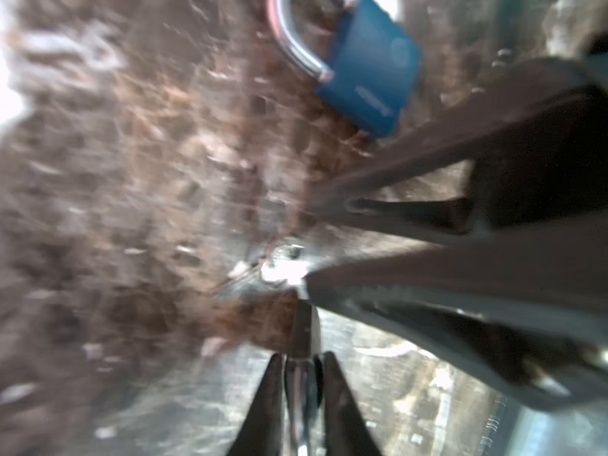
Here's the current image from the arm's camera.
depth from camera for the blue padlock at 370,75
9.3 cm
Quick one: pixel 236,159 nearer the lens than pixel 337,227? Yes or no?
yes
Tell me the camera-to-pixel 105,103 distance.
7.1 cm
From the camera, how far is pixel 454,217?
10.5 cm
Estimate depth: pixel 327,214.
10.0 cm
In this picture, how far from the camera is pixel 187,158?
8.3 cm
